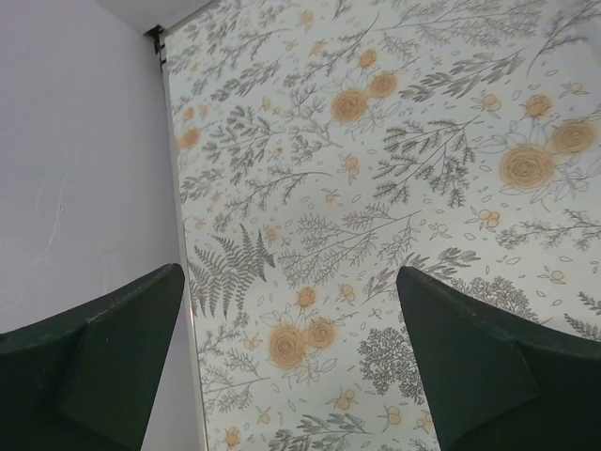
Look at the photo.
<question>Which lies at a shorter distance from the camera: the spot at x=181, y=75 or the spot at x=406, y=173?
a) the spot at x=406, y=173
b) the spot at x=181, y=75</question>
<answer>a</answer>
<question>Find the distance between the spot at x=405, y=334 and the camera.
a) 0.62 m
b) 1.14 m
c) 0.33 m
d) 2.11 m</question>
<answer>c</answer>
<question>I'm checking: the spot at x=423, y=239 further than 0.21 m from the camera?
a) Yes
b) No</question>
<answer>a</answer>
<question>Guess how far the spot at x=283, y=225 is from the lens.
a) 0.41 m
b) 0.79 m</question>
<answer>a</answer>
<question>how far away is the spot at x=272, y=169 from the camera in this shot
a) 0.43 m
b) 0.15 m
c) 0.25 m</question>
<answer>a</answer>
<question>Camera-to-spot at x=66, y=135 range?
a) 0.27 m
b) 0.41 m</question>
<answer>b</answer>
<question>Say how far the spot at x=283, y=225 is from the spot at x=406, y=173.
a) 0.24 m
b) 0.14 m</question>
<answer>b</answer>
